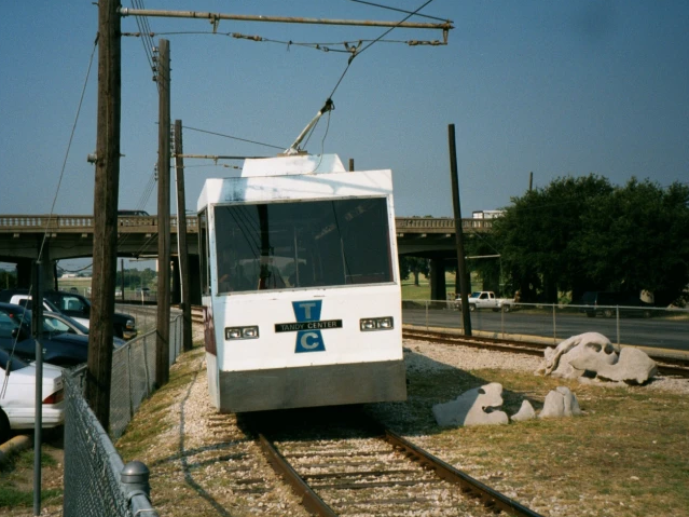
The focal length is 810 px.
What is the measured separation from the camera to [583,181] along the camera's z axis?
6247cm

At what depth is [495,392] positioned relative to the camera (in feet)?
37.8

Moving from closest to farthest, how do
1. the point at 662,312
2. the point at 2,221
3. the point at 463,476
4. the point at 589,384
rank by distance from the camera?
1. the point at 463,476
2. the point at 589,384
3. the point at 662,312
4. the point at 2,221

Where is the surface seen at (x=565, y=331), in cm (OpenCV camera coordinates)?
(751, 249, 2765)

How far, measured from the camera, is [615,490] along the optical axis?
24.3ft

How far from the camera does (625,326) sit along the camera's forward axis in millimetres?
23620

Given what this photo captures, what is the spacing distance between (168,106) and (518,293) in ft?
147

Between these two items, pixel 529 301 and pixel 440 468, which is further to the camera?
pixel 529 301

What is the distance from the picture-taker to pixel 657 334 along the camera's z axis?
75.7ft

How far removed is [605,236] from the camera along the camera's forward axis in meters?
52.6

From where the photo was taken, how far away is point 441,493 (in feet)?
24.4

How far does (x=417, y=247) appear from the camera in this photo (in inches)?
2538

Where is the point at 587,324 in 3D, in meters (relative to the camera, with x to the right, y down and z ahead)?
(7.18, 1.95, 24.09)

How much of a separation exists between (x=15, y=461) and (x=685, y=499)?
25.8 ft

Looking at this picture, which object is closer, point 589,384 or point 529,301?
point 589,384

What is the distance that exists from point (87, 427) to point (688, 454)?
7.22m

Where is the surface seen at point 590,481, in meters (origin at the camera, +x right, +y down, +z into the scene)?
(2.34, 2.12, 7.75)

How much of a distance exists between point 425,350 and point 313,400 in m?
14.3

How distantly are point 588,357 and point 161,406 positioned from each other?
26.8 ft

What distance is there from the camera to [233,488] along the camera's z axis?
26.4ft

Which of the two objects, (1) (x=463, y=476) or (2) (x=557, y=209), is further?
(2) (x=557, y=209)

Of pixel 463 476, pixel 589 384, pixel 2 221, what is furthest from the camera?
pixel 2 221

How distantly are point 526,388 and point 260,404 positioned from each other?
270 inches
